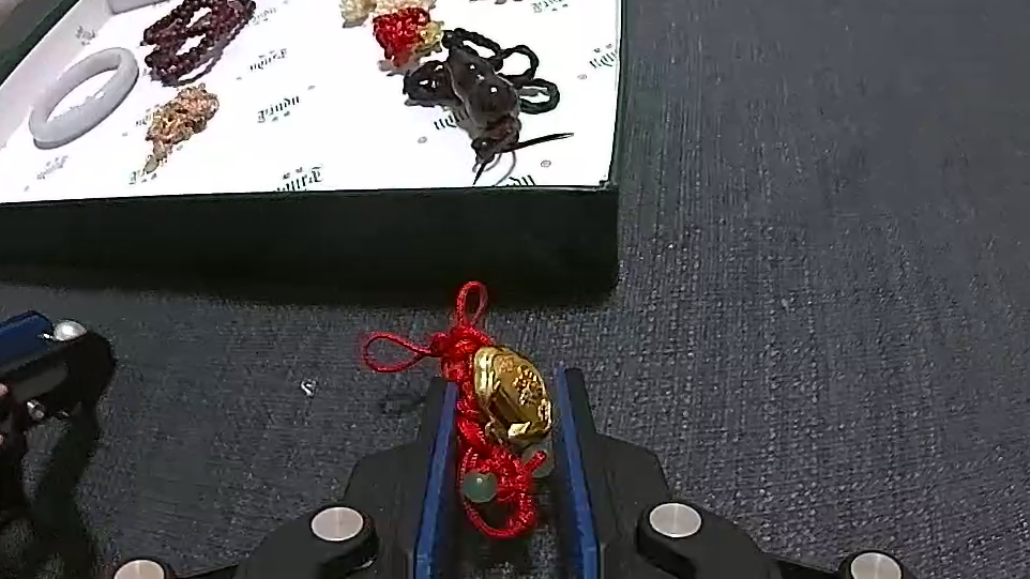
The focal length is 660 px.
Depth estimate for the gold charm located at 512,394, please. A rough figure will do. The depth is 5 in.
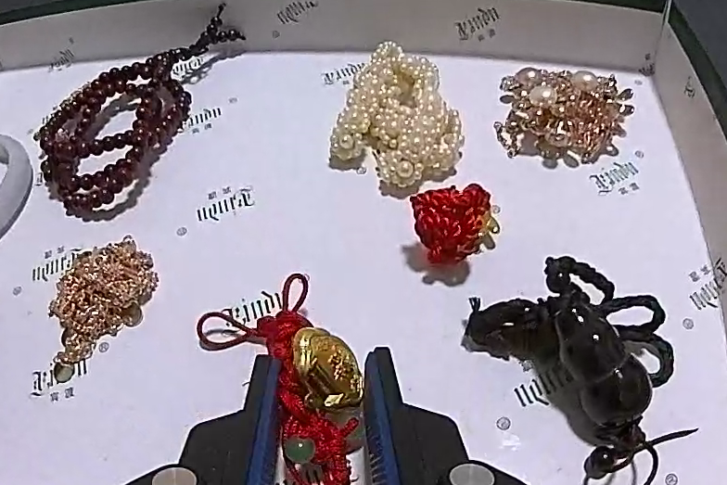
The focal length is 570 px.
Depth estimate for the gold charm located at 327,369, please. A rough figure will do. The depth is 5 in.
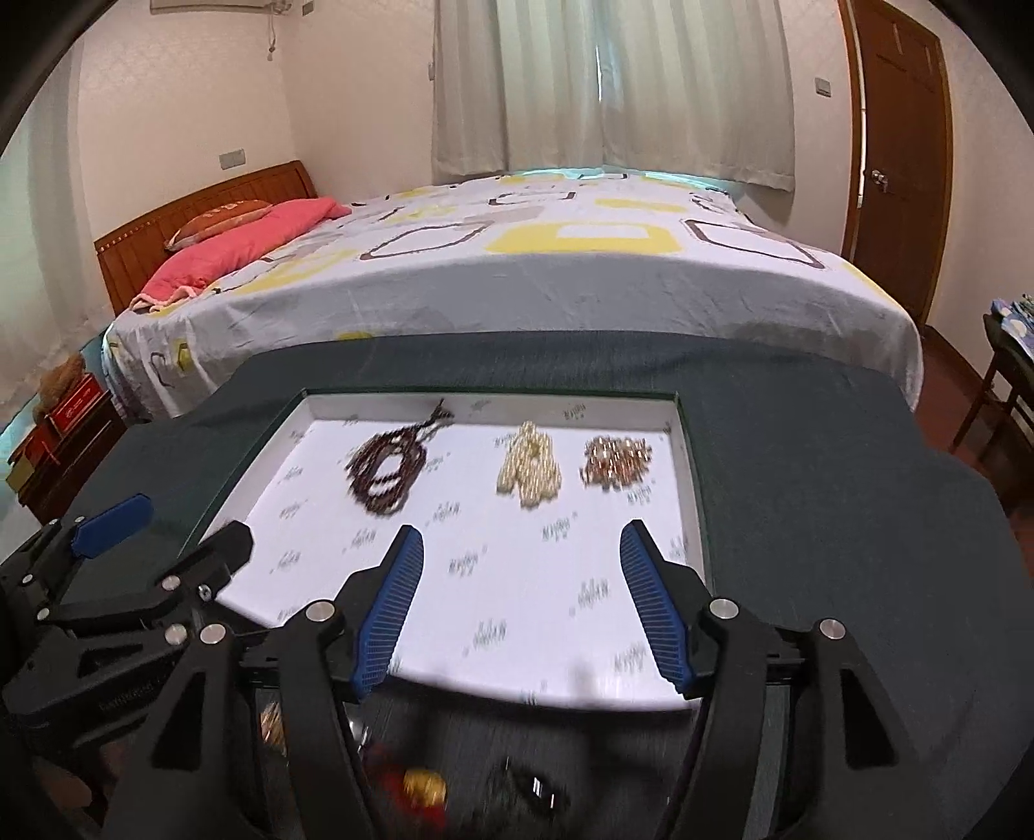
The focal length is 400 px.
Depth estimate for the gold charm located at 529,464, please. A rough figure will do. The depth is 10 in.
